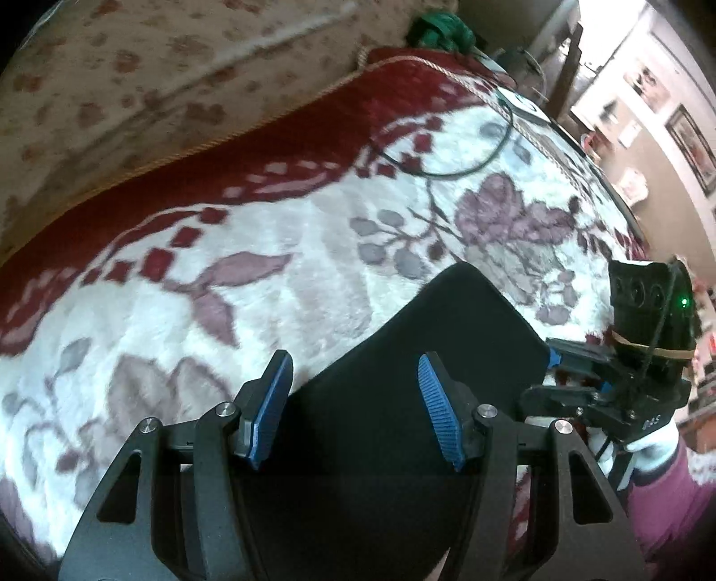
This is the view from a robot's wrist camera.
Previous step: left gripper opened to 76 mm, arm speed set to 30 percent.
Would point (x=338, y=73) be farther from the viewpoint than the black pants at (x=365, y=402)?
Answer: Yep
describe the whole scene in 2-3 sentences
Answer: A black piece of fabric lies on a floral blanket, with the camera's own gripper jaws open over it. A second gripper, held by a person, reaches in from the right and is at the fabric's edge. A wall with framed pictures is blurred in the background.
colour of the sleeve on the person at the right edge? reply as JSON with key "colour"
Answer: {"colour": "pink"}
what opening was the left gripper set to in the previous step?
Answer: 76 mm
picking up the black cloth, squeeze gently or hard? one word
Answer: Gently
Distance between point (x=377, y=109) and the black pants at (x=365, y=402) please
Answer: Approx. 31.4 cm
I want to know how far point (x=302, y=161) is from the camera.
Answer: Approx. 26.6 cm
